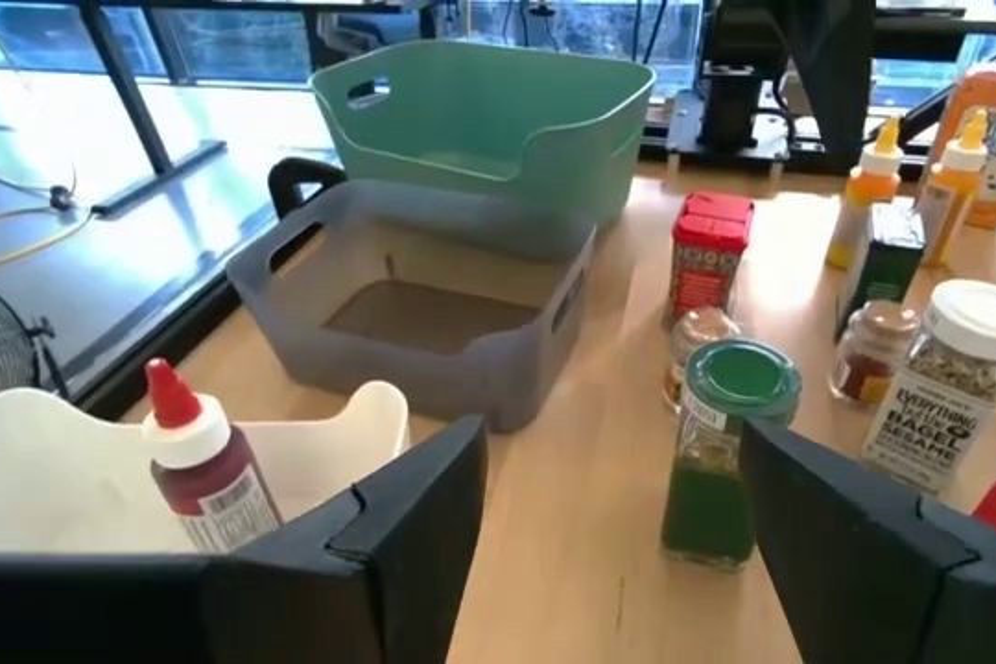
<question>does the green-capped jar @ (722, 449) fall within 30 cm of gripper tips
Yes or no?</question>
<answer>Yes.</answer>
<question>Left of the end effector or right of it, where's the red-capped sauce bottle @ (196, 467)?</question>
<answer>Left.</answer>
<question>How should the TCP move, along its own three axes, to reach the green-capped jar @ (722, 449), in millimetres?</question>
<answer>53 mm right; 63 mm down; 104 mm forward.</answer>
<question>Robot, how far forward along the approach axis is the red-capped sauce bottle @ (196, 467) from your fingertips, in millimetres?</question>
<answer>98 mm.</answer>
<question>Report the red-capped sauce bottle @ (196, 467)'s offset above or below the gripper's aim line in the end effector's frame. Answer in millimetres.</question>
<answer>68 mm down.</answer>
